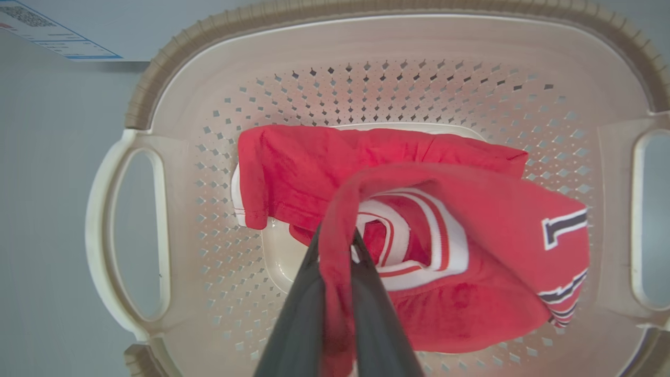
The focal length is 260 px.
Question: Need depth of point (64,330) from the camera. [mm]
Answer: I'd estimate 248 mm.

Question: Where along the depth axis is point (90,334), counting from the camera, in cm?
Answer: It's roughly 25.2 cm from the lens.

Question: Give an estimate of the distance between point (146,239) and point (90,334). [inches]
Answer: It's about 5.2 in.

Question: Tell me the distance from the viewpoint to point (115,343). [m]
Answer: It's roughly 0.256 m from the lens.

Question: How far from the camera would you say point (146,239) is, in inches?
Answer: Approximately 9.2 in.

